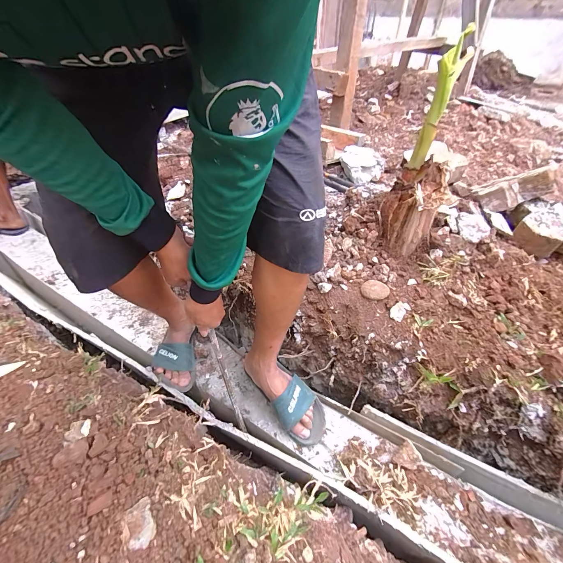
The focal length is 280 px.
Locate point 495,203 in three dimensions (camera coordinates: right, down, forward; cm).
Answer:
(57.5, -21.0, 75.5)

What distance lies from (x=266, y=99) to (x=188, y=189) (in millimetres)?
752

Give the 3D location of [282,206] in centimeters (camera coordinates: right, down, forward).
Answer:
(0.2, -10.6, 39.5)

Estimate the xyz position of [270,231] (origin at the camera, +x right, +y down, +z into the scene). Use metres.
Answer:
(-0.017, -0.078, 0.434)

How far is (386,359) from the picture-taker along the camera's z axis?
62.6 centimetres

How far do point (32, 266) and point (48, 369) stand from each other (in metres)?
0.837

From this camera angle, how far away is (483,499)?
0.578m

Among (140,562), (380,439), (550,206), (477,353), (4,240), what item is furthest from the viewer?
(4,240)

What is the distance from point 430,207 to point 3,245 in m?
1.606

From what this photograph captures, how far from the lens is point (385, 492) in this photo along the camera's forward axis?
0.549 meters

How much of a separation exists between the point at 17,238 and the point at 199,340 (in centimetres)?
103.9

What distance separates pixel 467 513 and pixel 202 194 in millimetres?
771

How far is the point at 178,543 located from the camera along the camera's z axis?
353mm

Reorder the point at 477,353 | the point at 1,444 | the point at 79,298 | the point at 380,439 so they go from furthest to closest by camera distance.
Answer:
the point at 79,298 → the point at 380,439 → the point at 477,353 → the point at 1,444

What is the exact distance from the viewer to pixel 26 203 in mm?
1497

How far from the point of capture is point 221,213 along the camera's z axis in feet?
1.083

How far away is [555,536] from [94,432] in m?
0.859

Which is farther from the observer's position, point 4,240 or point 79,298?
point 4,240

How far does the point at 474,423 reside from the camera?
578 mm

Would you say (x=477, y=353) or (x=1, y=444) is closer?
(x=1, y=444)

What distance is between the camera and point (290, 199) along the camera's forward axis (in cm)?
39.1

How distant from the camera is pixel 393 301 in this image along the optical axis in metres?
0.652

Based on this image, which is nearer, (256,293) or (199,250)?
(199,250)
